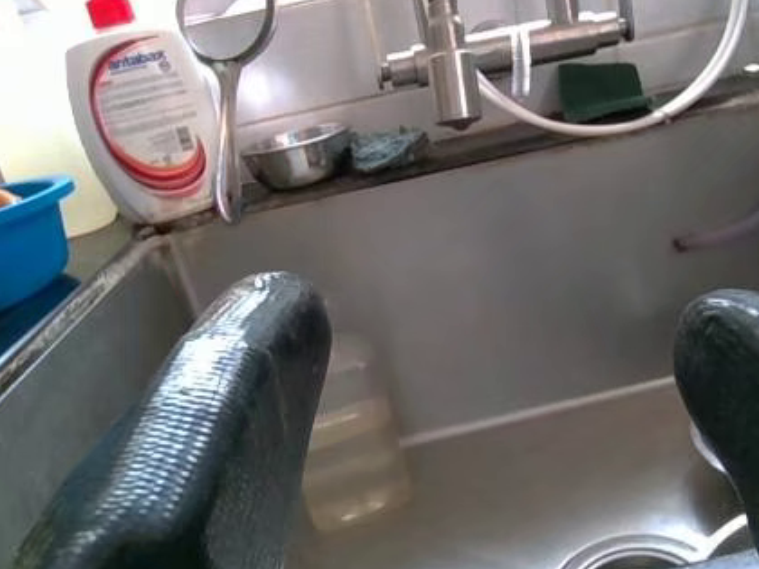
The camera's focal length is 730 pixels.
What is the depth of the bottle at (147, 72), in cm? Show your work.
Actual size ~ 8.7 cm
Opposite edges: (69, 96), (194, 58)
Apparent size = sqrt((194 - 69)**2 + (96 - 58)**2) = 131 px
Depth = focal length * actual size / apparent size = 730 * 8.7 / 131 = 48.5 cm
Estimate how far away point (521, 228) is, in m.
0.551
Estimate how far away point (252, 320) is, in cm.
7.9
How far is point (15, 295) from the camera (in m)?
0.394
